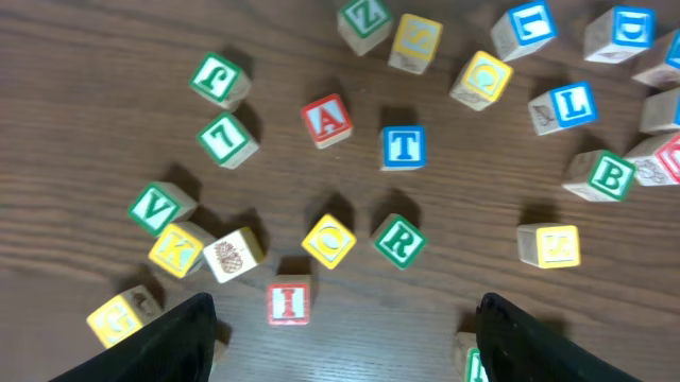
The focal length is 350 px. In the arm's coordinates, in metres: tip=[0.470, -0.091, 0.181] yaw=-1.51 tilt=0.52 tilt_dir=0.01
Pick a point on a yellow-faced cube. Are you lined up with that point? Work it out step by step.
Yellow-faced cube: pixel (329, 242)
Spot straight below the gripper: (333, 250)
Gap right in the picture ≈ -0.003 m
Gap up in the picture ≈ 0.005 m
Picture right, in the arm's axes = (cos(yaw), sin(yaw)) = (cos(-1.51), sin(-1.51)) = (0.061, -0.998)
Picture up, in the arm's axes = (-sin(yaw), cos(yaw)) = (0.998, 0.061)
Move = gap right * picture right + gap up * picture up = -0.003 * (0.061, -0.998) + 0.005 * (0.998, 0.061) = (0.005, 0.003) m
New position = tip + move = (0.470, -0.091) + (0.005, 0.003) = (0.475, -0.088) m
Distance to move = sqrt(0.005^2 + 0.003^2) = 0.006 m
Lined up (within 0.02 m)? 0.006 < 0.02, so yes
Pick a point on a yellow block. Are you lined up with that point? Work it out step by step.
Yellow block: pixel (419, 32)
Spot straight below the gripper: (333, 250)
Gap right in the picture ≈ 0.062 m
Gap up in the picture ≈ 0.163 m
Picture right, in the arm's axes = (cos(yaw), sin(yaw)) = (cos(-1.51), sin(-1.51)) = (0.061, -0.998)
Picture up, in the arm's axes = (-sin(yaw), cos(yaw)) = (0.998, 0.061)
Move = gap right * picture right + gap up * picture up = 0.062 * (0.061, -0.998) + 0.163 * (0.998, 0.061) = (0.166, -0.052) m
New position = tip + move = (0.470, -0.091) + (0.166, -0.052) = (0.636, -0.143) m
Distance to move = sqrt(0.166^2 + (-0.052)^2) = 0.174 m
Lined up (within 0.02 m)? 0.174 >= 0.02, so no
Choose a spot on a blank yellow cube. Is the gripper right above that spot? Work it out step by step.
Blank yellow cube: pixel (548, 239)
Spot straight below the gripper: (333, 250)
Gap right in the picture ≈ 0.159 m
Gap up in the picture ≈ 0.009 m
Picture right, in the arm's axes = (cos(yaw), sin(yaw)) = (cos(-1.51), sin(-1.51)) = (0.061, -0.998)
Picture up, in the arm's axes = (-sin(yaw), cos(yaw)) = (0.998, 0.061)
Move = gap right * picture right + gap up * picture up = 0.159 * (0.061, -0.998) + 0.009 * (0.998, 0.061) = (0.019, -0.158) m
New position = tip + move = (0.470, -0.091) + (0.019, -0.158) = (0.489, -0.249) m
Distance to move = sqrt(0.019^2 + (-0.158)^2) = 0.159 m
Lined up (within 0.02 m)? 0.159 >= 0.02, so no
